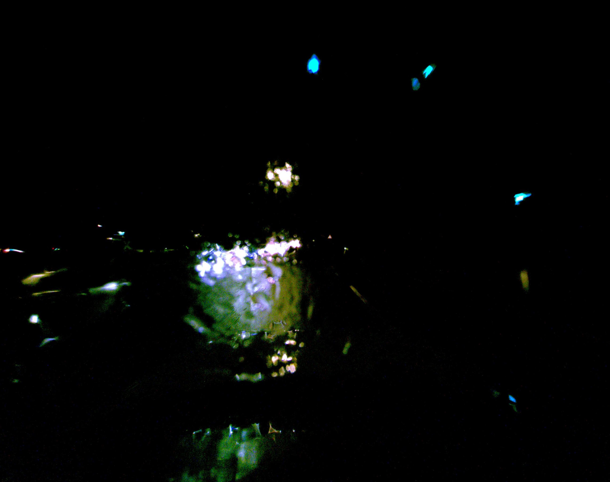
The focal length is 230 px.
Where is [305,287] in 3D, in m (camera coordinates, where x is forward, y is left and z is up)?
(8.19, 0.15, -1.68)

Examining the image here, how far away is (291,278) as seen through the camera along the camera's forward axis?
399 inches

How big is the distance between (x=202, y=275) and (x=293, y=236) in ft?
46.5

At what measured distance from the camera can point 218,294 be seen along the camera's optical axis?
7.23 metres

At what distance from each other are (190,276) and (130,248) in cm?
873

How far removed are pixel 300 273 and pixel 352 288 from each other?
14.8 ft

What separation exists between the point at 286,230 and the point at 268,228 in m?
1.99

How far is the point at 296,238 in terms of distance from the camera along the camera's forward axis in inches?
1015

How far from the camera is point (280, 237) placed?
83.6ft

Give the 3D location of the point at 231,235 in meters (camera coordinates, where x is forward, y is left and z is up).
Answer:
(17.36, 5.88, 0.30)

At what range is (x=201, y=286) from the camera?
8.66 meters

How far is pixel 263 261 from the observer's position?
1950cm

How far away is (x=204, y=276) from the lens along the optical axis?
37.7 ft

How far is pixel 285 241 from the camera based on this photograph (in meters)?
25.6

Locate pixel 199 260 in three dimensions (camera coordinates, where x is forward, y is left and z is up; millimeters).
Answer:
(23019, 11064, -2098)

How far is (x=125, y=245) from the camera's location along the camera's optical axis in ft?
54.2

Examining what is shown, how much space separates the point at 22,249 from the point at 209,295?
153 ft
